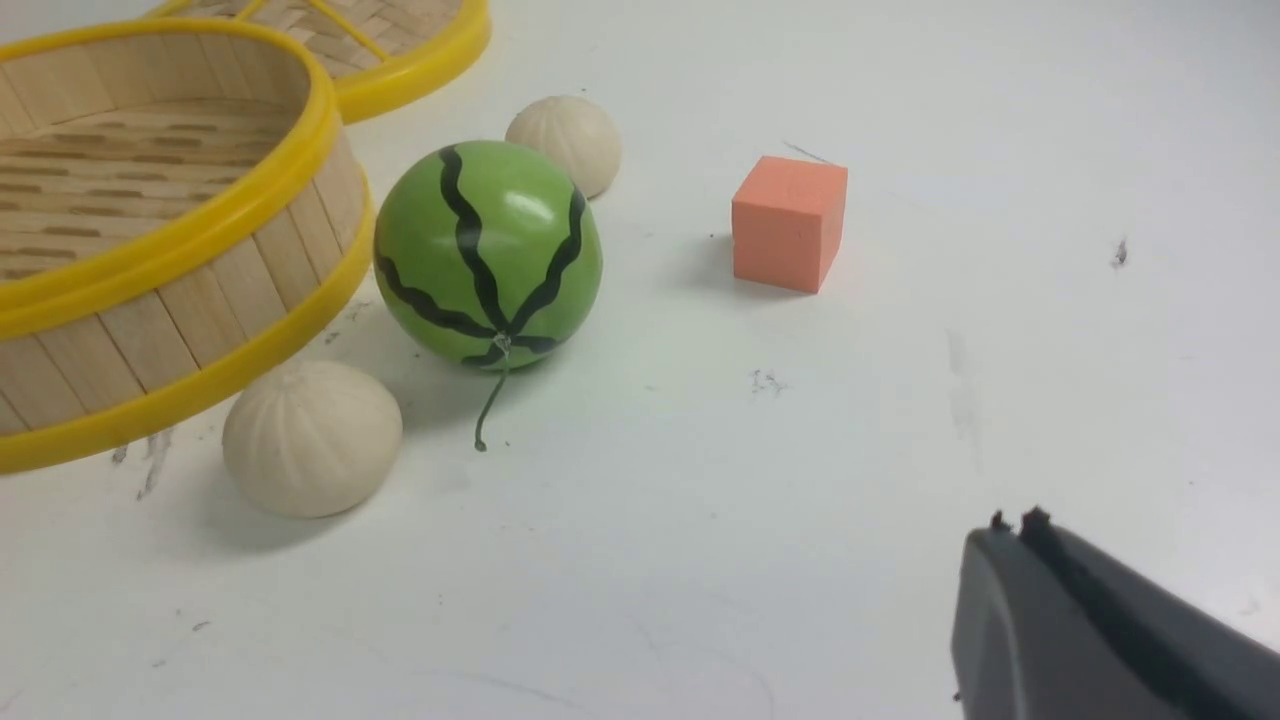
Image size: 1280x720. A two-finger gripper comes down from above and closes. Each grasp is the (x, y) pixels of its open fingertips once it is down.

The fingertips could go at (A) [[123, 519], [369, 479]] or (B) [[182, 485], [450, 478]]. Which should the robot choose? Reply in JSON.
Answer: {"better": "B", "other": "finger_hits_object"}

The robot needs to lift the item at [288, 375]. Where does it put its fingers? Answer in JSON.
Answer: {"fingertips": [[205, 477], [443, 435]]}

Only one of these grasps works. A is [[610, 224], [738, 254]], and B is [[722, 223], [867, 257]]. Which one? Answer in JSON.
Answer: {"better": "B", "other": "finger_hits_object"}

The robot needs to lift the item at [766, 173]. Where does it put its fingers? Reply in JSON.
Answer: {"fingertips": [[722, 228], [864, 253]]}

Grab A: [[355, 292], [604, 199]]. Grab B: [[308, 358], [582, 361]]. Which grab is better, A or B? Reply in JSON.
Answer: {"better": "A", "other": "misses"}

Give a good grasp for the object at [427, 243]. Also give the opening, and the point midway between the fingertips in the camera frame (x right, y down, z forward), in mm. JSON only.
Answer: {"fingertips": [[361, 257], [617, 246]], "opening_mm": 85, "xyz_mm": [-56, -41, 294]}

